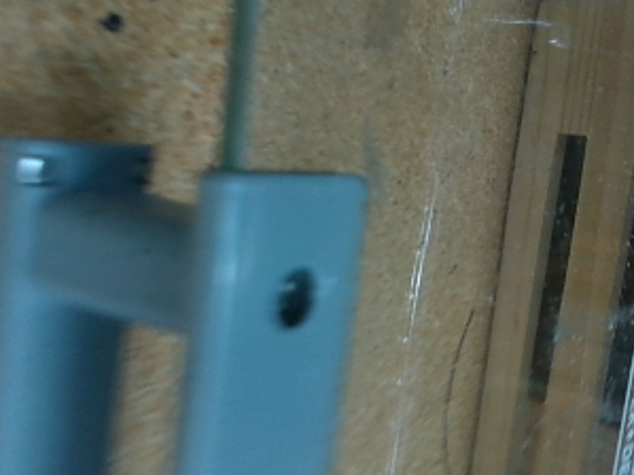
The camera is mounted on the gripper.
Say the depth of the point at (64, 100). (Unit: inches) Leave out the unit.
4.4

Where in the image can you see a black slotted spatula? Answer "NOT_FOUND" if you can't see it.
NOT_FOUND

